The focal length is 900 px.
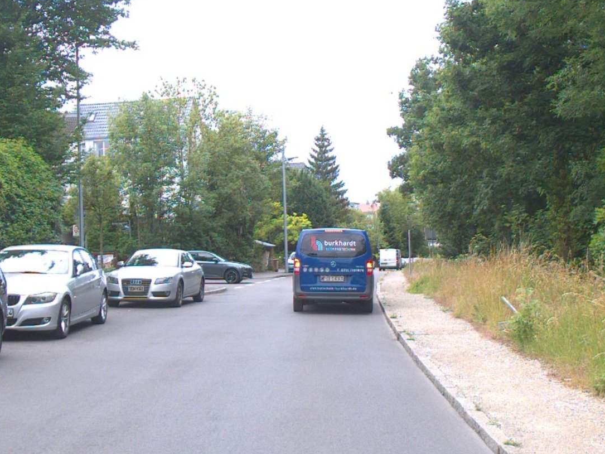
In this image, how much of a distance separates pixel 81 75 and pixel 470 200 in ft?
54.8

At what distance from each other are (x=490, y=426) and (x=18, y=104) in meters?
19.6

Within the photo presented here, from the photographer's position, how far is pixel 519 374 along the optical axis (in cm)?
1024

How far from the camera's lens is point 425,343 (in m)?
13.5

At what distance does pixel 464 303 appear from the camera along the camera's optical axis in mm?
17963

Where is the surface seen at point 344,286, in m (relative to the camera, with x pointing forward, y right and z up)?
(19.98, 0.94, -1.27)

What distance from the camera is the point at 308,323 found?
1788 cm

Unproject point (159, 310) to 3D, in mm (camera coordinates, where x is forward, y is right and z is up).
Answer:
(20989, -3343, -1867)

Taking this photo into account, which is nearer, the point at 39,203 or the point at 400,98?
the point at 39,203

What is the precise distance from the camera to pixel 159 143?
162 ft

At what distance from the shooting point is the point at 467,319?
17.2 m

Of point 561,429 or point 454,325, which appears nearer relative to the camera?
point 561,429

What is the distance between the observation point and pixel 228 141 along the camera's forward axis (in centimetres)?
5553

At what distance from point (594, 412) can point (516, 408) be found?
0.67m

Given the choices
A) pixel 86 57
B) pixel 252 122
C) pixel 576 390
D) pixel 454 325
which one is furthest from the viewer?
pixel 252 122

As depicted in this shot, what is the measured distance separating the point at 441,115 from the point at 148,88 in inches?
908

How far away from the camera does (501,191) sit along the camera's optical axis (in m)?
33.4

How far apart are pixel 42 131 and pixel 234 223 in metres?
31.9

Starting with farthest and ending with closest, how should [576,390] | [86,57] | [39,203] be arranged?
[86,57] → [39,203] → [576,390]

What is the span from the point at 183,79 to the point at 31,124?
30163mm

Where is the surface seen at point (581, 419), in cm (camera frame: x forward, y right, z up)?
(769, 239, -157)

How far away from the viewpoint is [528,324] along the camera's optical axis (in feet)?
39.5

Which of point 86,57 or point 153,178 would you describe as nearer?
point 86,57
